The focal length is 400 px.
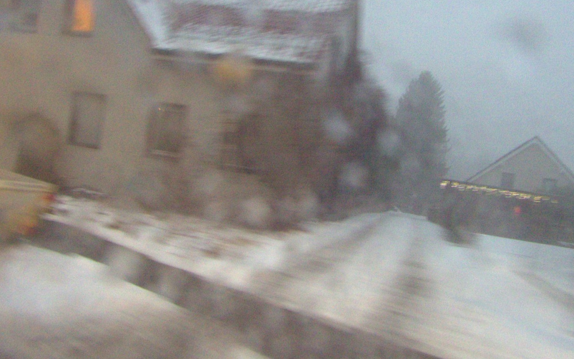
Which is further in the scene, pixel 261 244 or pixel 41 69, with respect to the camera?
pixel 41 69

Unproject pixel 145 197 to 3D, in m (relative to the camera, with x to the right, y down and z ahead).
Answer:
(-3.44, 0.44, 9.86)

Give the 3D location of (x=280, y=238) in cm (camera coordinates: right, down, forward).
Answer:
(-12, 112, 789)

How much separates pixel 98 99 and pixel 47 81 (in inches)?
66.8

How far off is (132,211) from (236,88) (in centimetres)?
516

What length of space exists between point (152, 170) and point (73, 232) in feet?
11.8

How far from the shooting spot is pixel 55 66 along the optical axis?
11.9m

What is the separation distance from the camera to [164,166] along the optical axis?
1076 cm

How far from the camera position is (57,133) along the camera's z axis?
1165 centimetres

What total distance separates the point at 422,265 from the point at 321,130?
3.79 m

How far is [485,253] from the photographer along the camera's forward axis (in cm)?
1007

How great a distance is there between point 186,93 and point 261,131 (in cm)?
255

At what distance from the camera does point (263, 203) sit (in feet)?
33.2

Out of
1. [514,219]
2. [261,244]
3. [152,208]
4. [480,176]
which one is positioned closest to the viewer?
[261,244]

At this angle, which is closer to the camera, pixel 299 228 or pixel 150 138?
pixel 299 228

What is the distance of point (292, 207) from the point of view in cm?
972

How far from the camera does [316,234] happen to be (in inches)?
377

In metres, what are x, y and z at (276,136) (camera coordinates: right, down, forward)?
(-0.25, -1.03, 9.94)

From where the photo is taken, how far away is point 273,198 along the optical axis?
9646 millimetres

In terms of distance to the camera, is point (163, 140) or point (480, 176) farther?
point (480, 176)

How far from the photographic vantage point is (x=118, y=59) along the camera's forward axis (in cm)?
1129

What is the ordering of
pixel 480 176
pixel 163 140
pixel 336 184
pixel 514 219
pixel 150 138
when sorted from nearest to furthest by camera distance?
1. pixel 163 140
2. pixel 150 138
3. pixel 336 184
4. pixel 514 219
5. pixel 480 176

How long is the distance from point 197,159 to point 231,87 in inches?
207
